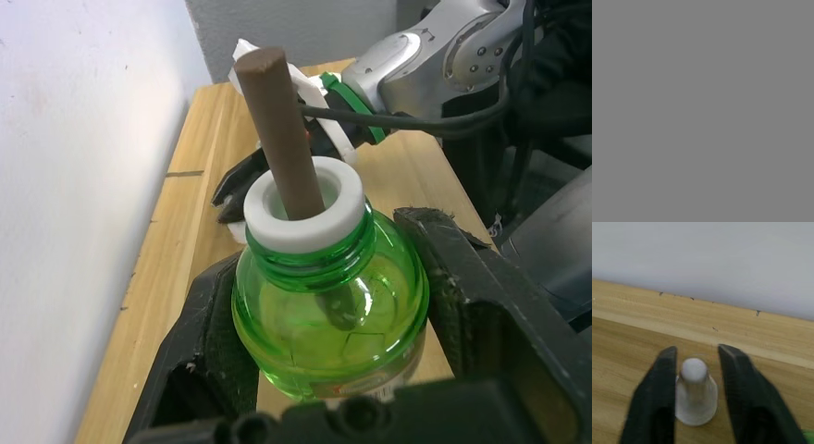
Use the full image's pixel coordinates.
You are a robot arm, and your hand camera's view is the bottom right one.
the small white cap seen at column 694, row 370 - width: 1.3 cm
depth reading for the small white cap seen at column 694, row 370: 8.8 cm
